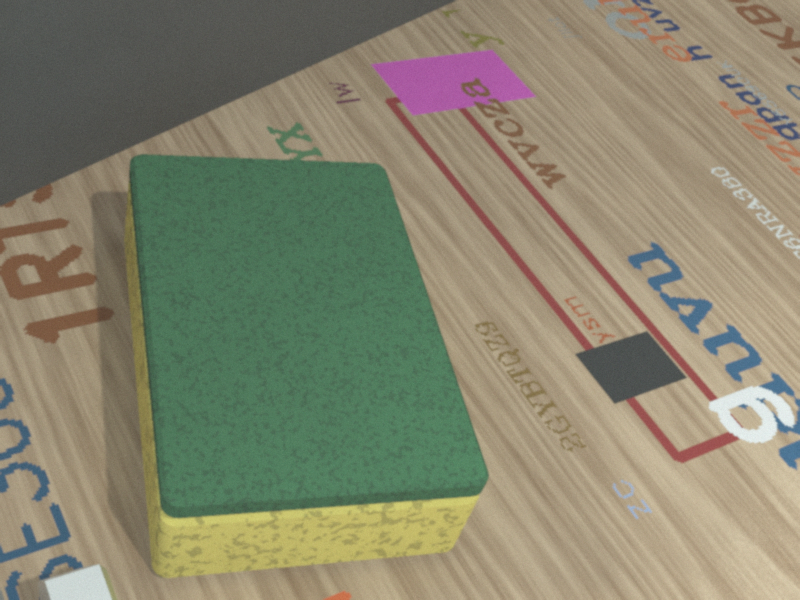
The sponge near (x=288, y=369) and the spot at pixel (x=789, y=287): which is further from the camera?
1: the spot at pixel (x=789, y=287)
2: the sponge near (x=288, y=369)
Answer: 1
Is the spot at pixel (x=321, y=317) nearer to the point the photo was taken from than the spot at pixel (x=681, y=344)?
1: No
2: Yes
Answer: 2
Let me know how far beyond the spot at pixel (x=437, y=409) the spot at pixel (x=171, y=156) sits along the viewing direction.
1: 0.057 meters
2: 0.038 meters
3: 0.086 meters
Answer: 2
